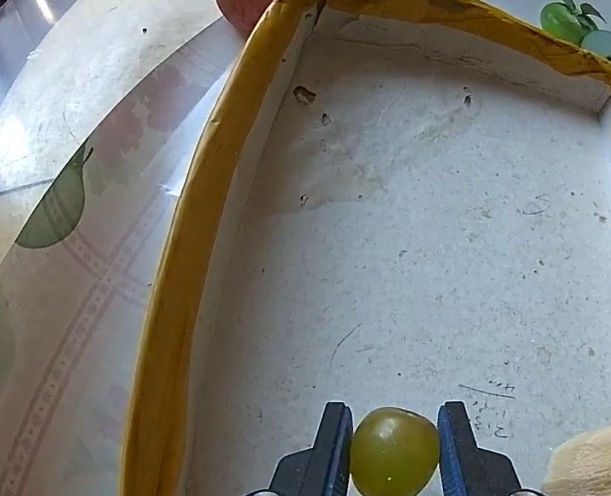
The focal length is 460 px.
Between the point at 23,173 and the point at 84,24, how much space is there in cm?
14.8

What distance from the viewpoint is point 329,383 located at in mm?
150

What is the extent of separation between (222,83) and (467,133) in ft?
0.420

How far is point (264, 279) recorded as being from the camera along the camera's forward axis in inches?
6.57

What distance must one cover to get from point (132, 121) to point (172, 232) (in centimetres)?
9.7

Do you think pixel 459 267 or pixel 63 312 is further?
pixel 459 267

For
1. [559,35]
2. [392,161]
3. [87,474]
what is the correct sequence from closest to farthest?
[87,474], [392,161], [559,35]

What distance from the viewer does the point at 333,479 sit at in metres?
0.084

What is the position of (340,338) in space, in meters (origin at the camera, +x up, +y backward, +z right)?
(-0.032, -0.158, 0.012)

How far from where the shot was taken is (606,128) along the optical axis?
21.3 cm

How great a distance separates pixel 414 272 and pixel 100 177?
132 millimetres

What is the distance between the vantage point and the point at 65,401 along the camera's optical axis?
13.9 cm

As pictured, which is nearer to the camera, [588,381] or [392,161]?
[588,381]

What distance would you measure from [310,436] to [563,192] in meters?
0.163

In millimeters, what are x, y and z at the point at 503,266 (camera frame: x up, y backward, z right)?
(-7, -175, 81)

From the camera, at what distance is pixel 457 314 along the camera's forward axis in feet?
0.538

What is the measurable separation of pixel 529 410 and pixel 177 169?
7.01 inches

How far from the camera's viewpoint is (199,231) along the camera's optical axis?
0.138 metres

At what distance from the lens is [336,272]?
17.0 centimetres

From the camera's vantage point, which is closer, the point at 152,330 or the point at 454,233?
the point at 152,330

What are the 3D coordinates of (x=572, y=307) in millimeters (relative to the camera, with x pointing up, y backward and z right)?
(-24, -167, 112)

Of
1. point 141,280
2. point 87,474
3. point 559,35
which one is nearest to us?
point 87,474

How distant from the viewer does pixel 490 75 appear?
22.8 cm
